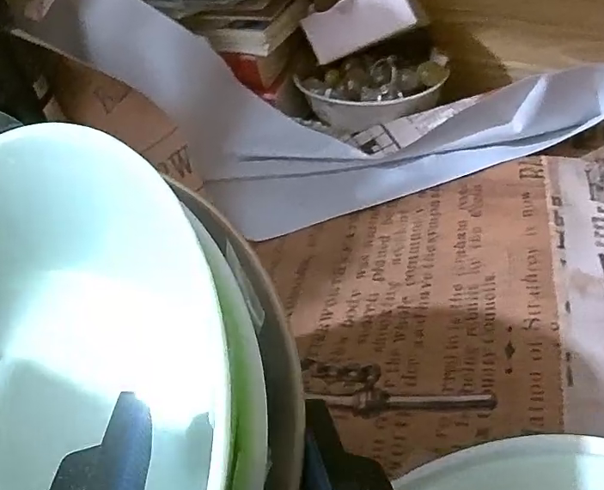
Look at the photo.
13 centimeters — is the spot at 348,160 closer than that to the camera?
No
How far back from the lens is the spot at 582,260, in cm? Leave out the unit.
25.1
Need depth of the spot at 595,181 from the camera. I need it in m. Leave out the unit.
0.294
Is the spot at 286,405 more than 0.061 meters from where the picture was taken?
Yes
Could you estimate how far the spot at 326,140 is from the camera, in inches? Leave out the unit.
12.5
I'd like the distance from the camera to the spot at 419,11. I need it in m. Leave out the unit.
0.305
